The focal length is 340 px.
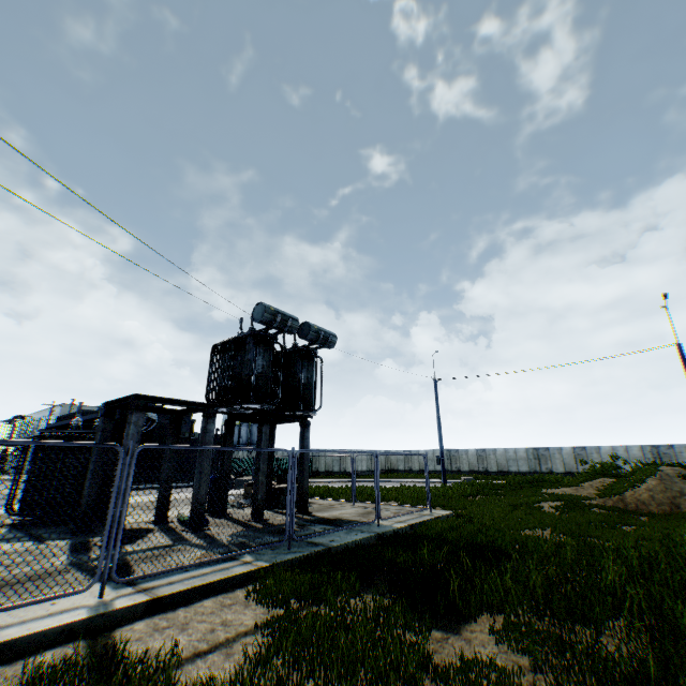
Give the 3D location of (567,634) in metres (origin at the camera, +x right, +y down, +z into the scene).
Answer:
(2.59, 3.36, 3.96)

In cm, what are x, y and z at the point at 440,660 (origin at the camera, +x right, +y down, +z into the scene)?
(106, 349, 376)

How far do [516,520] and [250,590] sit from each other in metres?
8.71

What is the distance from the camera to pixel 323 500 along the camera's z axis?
17.9 meters

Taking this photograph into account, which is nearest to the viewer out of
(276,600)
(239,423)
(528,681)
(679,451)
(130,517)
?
(528,681)

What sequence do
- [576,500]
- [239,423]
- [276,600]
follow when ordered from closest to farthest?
[276,600]
[576,500]
[239,423]

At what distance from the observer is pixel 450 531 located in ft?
32.4

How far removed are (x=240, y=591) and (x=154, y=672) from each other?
2756 mm

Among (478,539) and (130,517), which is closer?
(478,539)

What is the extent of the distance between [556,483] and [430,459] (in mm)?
34939

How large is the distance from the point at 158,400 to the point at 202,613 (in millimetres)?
6351

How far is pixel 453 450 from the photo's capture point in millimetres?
47844

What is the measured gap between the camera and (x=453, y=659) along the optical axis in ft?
12.4

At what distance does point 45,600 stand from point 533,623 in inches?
251

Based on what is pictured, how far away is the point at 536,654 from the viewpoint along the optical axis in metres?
3.56

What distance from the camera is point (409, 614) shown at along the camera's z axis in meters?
4.54

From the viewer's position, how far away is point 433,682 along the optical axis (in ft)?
11.1

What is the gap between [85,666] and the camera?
3.52 m

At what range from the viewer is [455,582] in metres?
5.20

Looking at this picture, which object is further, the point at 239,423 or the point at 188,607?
the point at 239,423

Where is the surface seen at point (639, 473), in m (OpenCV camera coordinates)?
(12.64, 5.56, 14.63)

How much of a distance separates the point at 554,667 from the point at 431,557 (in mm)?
4167

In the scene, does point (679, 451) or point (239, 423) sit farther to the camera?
point (239, 423)
